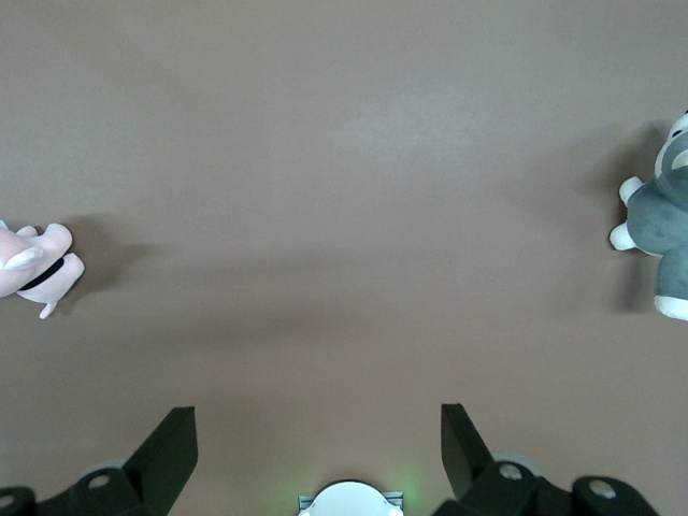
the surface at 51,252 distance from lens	60.5 centimeters.
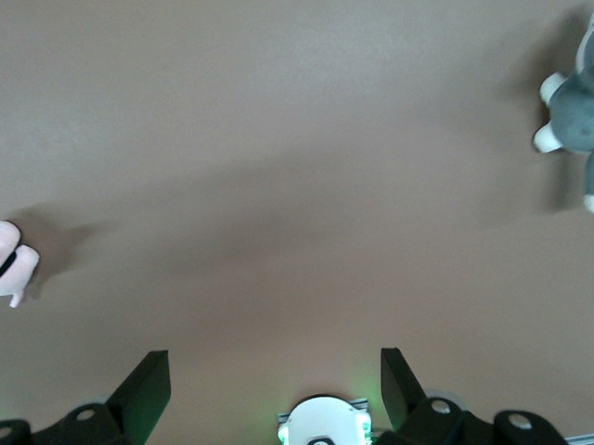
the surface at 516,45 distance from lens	51.5 centimeters.
